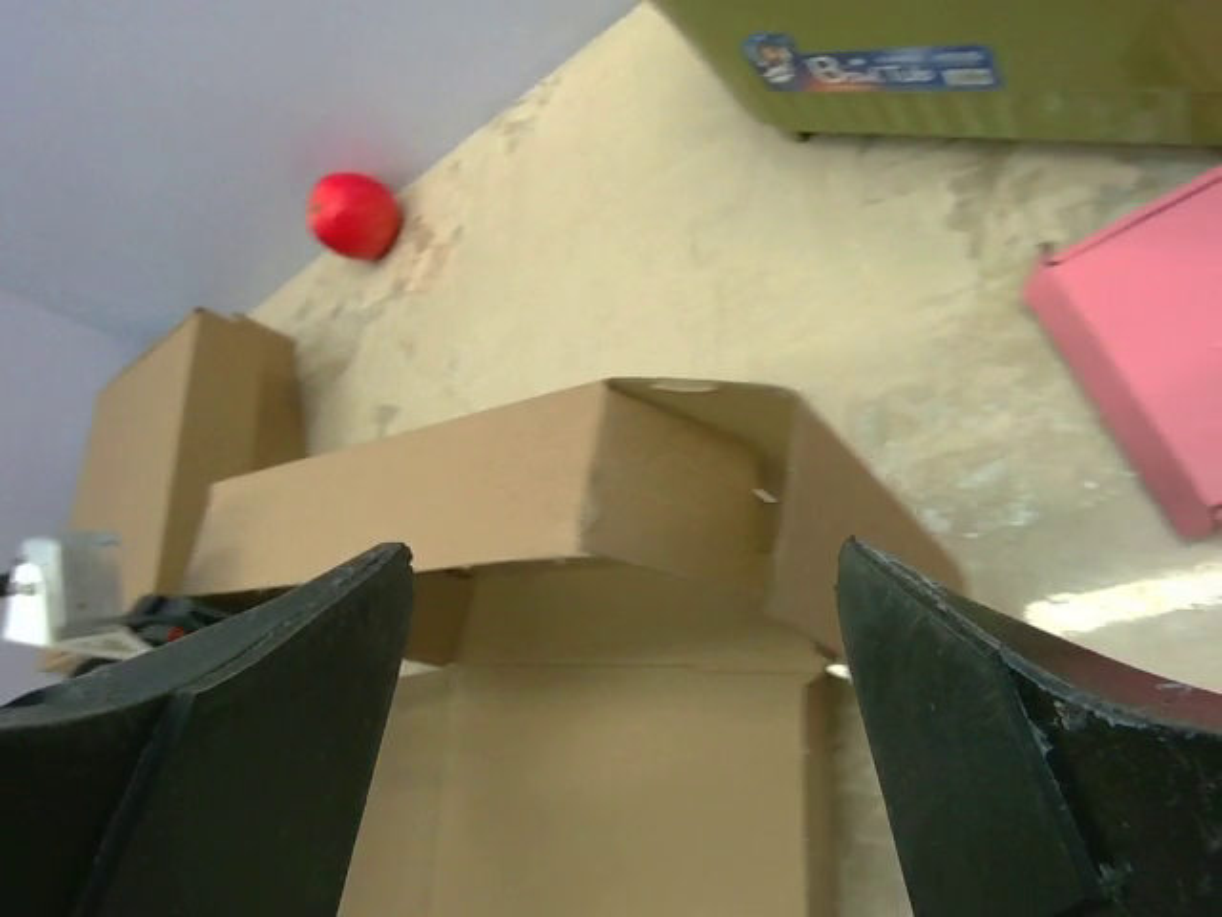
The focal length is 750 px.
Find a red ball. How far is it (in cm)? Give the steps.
Position in the image: (354, 209)
Edges: (335, 251), (372, 178)
Size in pixels = √((372 − 335)² + (251 − 178)²) = 82 px
Actual size ≈ 7.3 cm
Depth = focal length × actual size / size in pixels = 750 × 7.3 / 82 = 66.8 cm
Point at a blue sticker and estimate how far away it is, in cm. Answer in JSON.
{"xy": [948, 67], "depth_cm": 31.4}
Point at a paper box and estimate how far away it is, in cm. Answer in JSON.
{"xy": [608, 753], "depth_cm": 40.5}
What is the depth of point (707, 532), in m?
0.241
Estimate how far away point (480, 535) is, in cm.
24.2
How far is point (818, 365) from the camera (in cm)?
40.1
